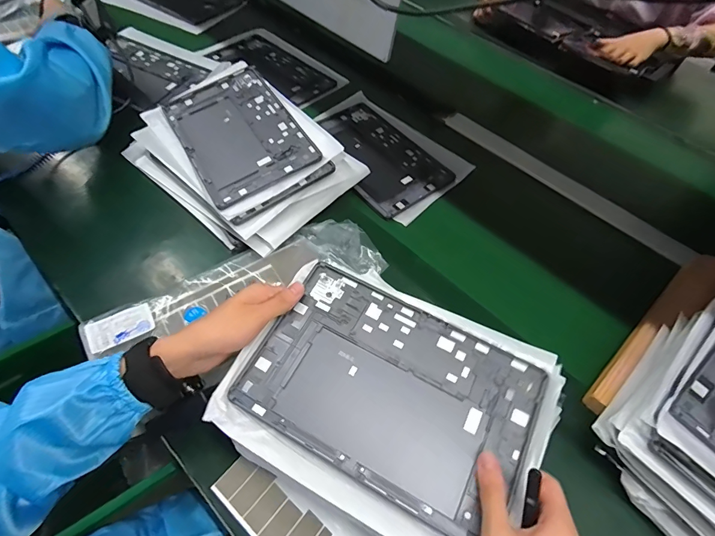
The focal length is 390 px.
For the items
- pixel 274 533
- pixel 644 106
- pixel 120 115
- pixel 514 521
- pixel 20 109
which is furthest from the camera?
pixel 644 106

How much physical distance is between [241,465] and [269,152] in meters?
0.415

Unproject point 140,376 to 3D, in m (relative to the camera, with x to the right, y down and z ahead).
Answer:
(-0.191, 0.095, 0.341)

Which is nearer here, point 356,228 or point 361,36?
point 356,228

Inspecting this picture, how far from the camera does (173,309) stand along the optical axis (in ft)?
1.623

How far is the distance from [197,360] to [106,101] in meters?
0.479

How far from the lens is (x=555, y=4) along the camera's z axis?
1.101 m

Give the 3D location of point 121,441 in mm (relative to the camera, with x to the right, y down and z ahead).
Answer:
(-217, 160, 356)

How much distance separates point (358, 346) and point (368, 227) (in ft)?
0.802

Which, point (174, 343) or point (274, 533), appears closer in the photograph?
point (174, 343)

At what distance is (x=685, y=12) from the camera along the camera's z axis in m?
0.973

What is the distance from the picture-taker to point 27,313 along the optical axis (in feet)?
2.138

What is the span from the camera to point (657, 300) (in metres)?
0.569

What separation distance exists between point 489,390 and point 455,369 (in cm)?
3.5

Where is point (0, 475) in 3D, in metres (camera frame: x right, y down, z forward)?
(-0.275, 0.160, 0.297)

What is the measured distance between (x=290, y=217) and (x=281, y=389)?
260 millimetres

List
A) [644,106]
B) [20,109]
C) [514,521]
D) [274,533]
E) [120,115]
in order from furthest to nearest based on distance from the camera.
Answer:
[644,106] > [120,115] > [20,109] > [274,533] > [514,521]

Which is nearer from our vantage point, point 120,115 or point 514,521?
point 514,521

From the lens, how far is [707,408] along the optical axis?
375mm

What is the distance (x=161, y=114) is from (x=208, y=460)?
1.735 ft

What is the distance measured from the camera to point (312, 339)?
390 millimetres

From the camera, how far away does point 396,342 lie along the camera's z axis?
391 millimetres

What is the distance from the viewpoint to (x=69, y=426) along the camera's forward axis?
0.313 m
